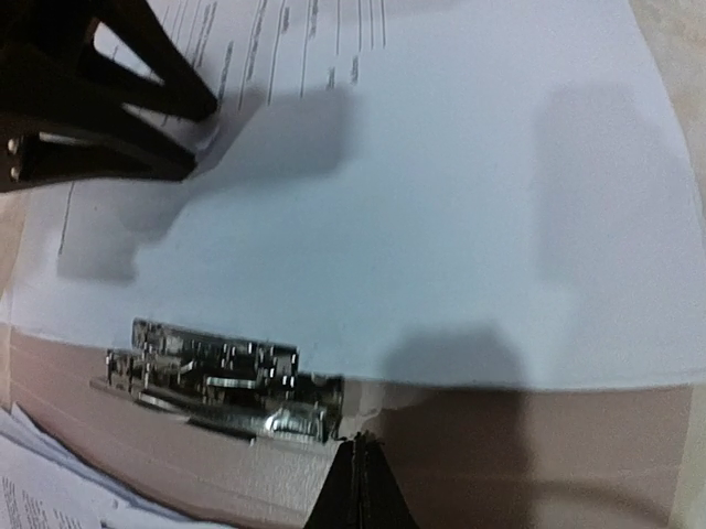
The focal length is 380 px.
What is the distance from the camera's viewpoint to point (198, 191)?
13.2 cm

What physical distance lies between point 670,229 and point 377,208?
0.09 metres

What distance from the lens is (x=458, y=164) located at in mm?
108

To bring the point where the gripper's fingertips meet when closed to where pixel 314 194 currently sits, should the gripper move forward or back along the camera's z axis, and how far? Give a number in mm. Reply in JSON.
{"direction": "forward", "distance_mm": 26}

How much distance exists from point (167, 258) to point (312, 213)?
0.198 feet

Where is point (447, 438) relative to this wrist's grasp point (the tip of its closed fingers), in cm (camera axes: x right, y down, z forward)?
(2.4, -0.5, 0.1)

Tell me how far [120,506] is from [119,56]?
9.18 inches

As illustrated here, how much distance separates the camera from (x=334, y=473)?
75 millimetres

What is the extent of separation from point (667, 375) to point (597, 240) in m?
0.05

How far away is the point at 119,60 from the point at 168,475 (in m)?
0.22

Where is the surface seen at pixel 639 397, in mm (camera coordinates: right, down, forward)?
(80, 38, 81)

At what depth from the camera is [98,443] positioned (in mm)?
125

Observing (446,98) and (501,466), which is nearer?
(501,466)

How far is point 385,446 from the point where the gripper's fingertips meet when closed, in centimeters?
0.9

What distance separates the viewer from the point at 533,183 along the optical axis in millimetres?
100

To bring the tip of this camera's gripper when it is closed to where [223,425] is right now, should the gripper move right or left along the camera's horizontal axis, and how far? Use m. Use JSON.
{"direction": "left", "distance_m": 0.041}

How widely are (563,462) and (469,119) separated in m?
0.11

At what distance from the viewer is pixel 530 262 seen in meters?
0.10

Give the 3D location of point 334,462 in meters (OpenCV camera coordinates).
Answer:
(-0.005, 0.046, 0.079)

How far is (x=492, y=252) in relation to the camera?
100mm

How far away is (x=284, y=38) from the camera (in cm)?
13.7

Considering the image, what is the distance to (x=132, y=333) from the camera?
0.13 metres

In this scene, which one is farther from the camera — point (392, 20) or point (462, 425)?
point (392, 20)

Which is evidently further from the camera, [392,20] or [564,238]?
[392,20]

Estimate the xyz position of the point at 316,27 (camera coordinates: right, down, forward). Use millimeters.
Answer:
(-16, -98, 134)
